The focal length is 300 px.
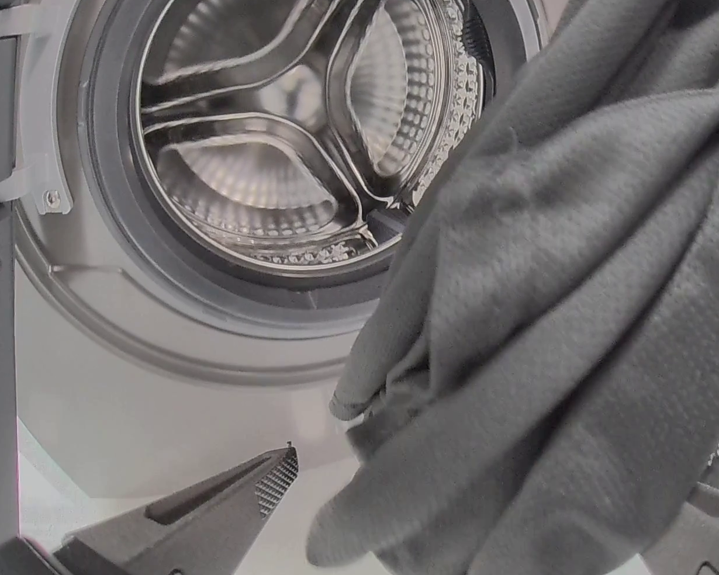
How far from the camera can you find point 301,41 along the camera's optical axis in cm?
34.1

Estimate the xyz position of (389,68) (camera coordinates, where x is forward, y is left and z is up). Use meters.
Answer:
(0.410, -0.029, 0.338)

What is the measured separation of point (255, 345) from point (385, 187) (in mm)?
383

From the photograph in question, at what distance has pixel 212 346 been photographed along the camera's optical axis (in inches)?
9.44

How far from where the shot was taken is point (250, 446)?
1.089ft

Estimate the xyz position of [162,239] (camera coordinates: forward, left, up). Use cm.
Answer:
(19.7, 13.6, 3.3)

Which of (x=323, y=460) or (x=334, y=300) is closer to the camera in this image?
(x=334, y=300)

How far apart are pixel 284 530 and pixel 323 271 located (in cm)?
35.8

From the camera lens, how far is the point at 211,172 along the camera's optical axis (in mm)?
419

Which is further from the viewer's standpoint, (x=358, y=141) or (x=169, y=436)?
(x=358, y=141)

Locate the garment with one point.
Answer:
[599, 260]

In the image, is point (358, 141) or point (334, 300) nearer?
point (334, 300)

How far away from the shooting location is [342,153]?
46.6 cm

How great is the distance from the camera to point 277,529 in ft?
1.153

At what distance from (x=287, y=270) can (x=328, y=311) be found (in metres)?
0.065

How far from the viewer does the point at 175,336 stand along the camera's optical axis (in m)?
0.223

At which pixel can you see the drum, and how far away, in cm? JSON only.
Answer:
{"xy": [272, 120], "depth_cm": 40.2}

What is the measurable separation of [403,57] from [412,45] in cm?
2.4

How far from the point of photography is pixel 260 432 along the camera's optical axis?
321mm
